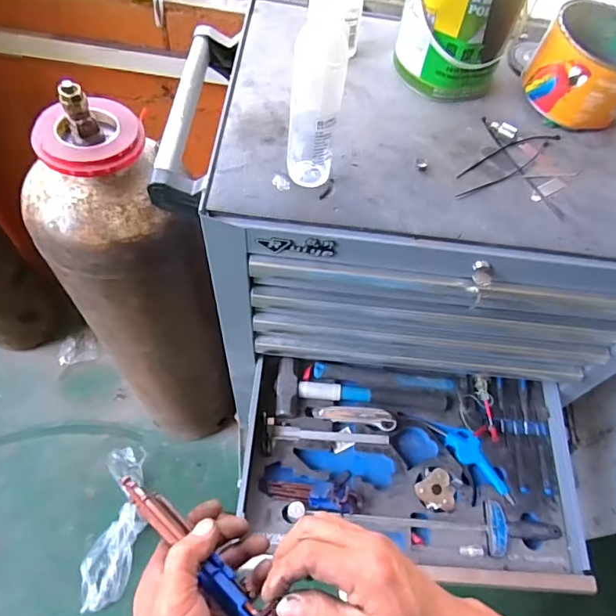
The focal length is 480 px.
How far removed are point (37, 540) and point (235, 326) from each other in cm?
97.2

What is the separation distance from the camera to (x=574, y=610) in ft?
4.326

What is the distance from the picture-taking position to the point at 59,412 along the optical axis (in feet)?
5.007

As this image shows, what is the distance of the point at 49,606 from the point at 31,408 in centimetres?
58.1

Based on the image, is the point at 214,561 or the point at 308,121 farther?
the point at 308,121

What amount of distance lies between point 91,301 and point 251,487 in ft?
1.370

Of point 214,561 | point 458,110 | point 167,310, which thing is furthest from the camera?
point 167,310

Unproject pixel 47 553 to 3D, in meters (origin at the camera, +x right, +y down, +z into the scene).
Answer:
(-0.695, 0.661, 1.287)

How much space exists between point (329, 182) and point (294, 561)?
1.528 ft

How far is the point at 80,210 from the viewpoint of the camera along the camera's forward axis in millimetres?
709

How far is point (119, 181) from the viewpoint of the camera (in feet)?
2.375

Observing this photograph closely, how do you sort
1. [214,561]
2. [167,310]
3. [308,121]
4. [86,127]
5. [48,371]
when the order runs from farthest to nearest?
[48,371]
[167,310]
[86,127]
[308,121]
[214,561]

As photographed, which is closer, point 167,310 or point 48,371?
point 167,310

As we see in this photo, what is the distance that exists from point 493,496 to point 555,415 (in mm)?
221

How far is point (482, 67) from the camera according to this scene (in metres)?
0.715

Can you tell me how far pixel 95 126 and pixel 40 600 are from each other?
1233mm

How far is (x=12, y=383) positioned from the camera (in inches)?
62.79

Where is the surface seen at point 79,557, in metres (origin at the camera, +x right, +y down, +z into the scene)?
(-0.616, 0.679, 1.296)

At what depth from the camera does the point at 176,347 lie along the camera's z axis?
98.7cm

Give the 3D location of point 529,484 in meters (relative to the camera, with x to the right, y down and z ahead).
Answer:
(0.420, 0.334, 0.865)

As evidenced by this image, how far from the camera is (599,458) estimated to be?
3.940 ft

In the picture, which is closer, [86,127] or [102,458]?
[86,127]

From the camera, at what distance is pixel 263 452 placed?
0.863m
